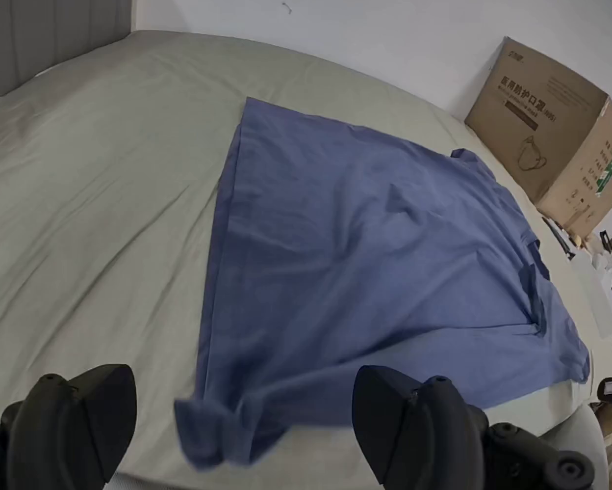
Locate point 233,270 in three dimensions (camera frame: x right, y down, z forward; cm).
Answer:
(-5.6, 2.0, 21.0)

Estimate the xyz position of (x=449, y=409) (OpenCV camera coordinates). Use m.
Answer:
(0.041, 0.043, 0.062)

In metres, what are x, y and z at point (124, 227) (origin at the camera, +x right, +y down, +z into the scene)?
(-0.150, -0.015, 0.197)

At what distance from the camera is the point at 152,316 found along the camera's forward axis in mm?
162

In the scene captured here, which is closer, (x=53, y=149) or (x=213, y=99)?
(x=53, y=149)

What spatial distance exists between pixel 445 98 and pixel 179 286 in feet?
4.402

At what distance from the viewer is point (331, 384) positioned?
174mm

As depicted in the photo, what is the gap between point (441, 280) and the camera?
0.286 metres

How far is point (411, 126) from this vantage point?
2.133 ft

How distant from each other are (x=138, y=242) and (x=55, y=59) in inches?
26.65

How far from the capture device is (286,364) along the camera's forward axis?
6.95 inches

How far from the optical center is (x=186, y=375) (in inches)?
5.84

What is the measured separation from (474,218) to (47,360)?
54.9 cm

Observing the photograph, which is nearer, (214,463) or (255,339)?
(214,463)

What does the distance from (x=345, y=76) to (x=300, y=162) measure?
2.093 ft

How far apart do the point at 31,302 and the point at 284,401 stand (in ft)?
0.623

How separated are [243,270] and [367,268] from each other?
115mm

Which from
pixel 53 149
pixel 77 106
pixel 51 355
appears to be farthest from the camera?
pixel 77 106

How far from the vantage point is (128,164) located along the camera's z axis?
0.804ft

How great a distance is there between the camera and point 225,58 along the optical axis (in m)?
0.592

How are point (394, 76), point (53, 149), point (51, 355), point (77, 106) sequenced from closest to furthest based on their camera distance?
point (51, 355), point (53, 149), point (77, 106), point (394, 76)

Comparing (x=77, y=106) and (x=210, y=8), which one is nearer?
(x=77, y=106)

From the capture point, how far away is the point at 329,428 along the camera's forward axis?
0.160m
